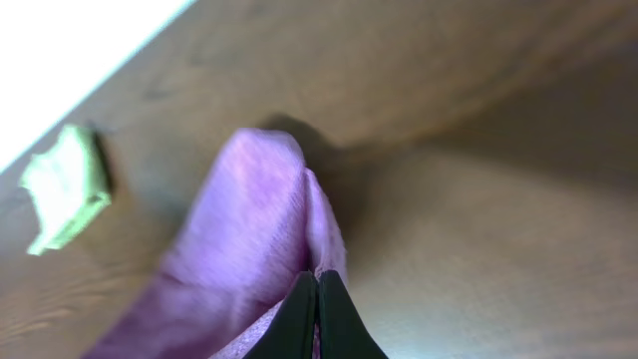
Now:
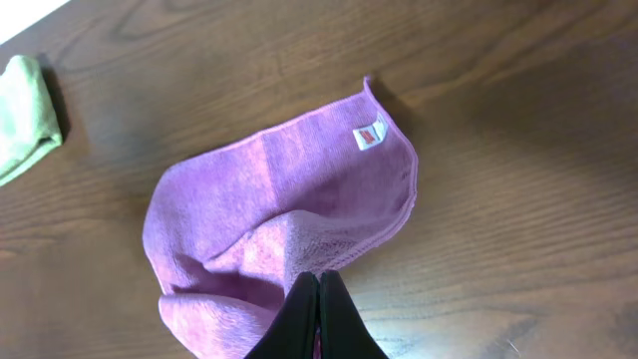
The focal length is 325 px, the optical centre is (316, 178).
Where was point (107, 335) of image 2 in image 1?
out of view
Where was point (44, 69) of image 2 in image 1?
[95, 133]
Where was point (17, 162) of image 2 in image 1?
[71, 222]
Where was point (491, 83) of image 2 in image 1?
[534, 84]
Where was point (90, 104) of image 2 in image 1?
[131, 161]
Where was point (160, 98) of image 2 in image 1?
[191, 147]
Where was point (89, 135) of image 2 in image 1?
[131, 190]
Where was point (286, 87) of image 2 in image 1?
[308, 120]
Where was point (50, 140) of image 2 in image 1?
[99, 198]
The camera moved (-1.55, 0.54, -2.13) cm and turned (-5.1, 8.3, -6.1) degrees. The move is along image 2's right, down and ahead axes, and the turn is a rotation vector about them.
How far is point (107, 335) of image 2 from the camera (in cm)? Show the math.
Same point in image 1: out of view, so can't triangulate
Estimated depth ≈ 35.9 cm
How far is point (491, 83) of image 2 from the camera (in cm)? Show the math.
Same point in image 1: (534, 84)
Lens distortion: small
Corrected for the turn = (534, 84) rotated by (5.1, -8.3, 6.1) degrees = (485, 81)
Disparity in x = 485 − 491 = -6 px, too small to triangulate
Estimated depth ≈ 26.2 cm
